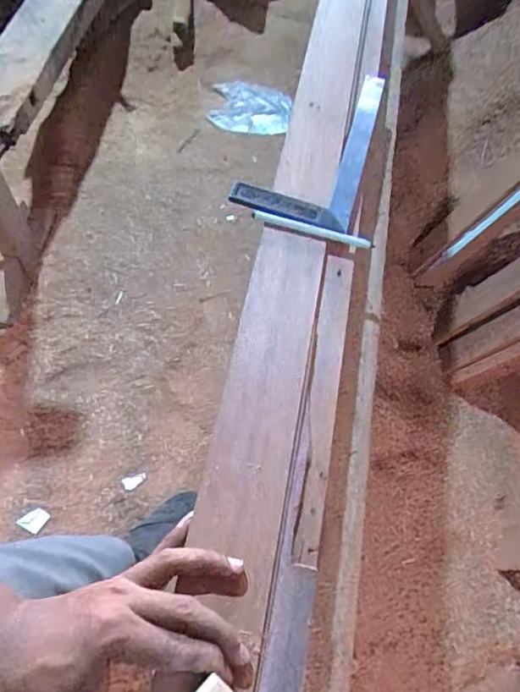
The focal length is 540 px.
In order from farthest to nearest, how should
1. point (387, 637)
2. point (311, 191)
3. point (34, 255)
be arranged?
point (34, 255)
point (387, 637)
point (311, 191)

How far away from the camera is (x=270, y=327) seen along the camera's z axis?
493mm

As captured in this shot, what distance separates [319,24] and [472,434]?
778 millimetres

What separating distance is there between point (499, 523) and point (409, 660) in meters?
0.272

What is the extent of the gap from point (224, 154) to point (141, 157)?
0.243 m

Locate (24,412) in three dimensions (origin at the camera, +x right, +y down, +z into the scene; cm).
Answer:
(-56.5, 15.9, 129.2)

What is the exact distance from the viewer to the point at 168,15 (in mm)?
1292

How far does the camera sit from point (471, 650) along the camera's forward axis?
87.3 cm

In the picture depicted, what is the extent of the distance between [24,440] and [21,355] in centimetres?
21.8

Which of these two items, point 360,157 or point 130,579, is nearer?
point 130,579

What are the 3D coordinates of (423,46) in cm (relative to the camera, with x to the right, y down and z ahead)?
(42.4, -77.9, 140.4)

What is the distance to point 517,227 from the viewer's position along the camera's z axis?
109.3 centimetres

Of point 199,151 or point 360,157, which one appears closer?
point 360,157

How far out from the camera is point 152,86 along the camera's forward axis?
57.98 inches

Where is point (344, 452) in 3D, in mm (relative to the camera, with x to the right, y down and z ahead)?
(77, 98, 495)

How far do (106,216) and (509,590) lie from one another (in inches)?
50.96

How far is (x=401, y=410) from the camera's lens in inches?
42.11

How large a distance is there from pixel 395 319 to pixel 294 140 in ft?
2.363

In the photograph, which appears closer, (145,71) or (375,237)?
(375,237)

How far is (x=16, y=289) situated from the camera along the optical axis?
1.403m

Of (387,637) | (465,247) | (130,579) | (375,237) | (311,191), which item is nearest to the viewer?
(130,579)

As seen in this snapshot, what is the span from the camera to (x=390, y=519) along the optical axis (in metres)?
0.944

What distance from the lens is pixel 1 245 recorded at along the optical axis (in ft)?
4.531
